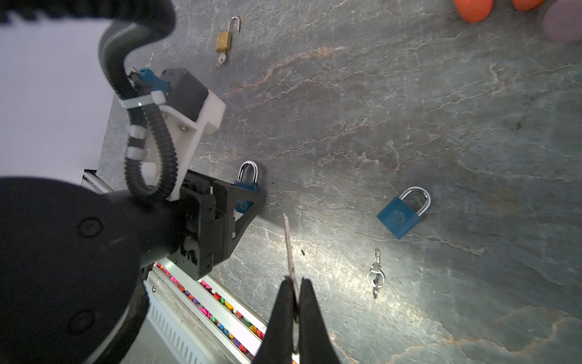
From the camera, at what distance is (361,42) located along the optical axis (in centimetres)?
21.1

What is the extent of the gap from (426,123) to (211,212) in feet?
0.625

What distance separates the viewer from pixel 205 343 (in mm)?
281

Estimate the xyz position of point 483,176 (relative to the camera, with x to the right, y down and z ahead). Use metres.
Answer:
(0.143, 0.001, 0.154)

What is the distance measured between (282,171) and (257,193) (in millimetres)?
39

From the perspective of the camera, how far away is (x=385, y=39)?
0.199 meters

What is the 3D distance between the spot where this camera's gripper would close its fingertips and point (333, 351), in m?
0.040

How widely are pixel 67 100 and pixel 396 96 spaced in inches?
28.17

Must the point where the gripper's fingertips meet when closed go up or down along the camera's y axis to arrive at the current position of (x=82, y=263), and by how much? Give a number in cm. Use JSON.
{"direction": "up", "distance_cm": 2.4}

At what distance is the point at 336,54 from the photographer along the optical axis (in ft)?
0.733

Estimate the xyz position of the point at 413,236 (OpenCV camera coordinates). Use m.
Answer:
(0.100, 0.048, 0.172)

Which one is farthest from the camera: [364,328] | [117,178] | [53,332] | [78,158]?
[78,158]

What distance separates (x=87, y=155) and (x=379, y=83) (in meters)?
0.733

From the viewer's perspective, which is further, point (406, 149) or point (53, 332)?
point (406, 149)

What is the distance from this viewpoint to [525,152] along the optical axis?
0.144m

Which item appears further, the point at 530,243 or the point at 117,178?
the point at 117,178

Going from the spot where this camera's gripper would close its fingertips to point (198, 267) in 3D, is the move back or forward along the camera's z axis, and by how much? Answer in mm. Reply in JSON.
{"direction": "forward", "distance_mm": 64}

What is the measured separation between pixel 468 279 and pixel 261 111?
25.9 centimetres

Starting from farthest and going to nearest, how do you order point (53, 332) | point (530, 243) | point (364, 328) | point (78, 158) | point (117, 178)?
point (78, 158), point (117, 178), point (364, 328), point (530, 243), point (53, 332)

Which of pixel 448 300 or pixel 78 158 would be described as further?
pixel 78 158

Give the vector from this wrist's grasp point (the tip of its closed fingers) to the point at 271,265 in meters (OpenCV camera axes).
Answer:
(-0.025, 0.049, 0.144)

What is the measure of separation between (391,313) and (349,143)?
0.482 feet

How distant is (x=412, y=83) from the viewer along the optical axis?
0.603ft

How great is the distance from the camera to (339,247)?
20.1 cm

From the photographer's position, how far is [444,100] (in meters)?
0.170

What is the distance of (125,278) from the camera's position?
0.074 metres

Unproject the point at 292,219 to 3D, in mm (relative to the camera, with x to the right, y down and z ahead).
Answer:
(-2, 47, 231)
